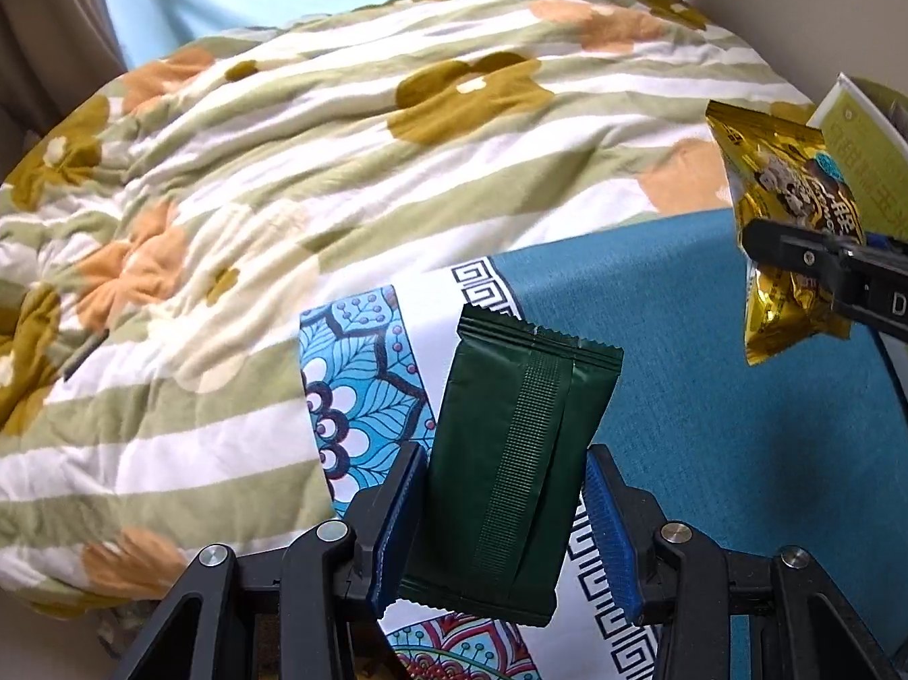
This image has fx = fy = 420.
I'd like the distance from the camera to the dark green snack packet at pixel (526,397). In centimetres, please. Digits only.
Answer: 11.1
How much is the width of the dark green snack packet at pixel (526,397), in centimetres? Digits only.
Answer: 4.2
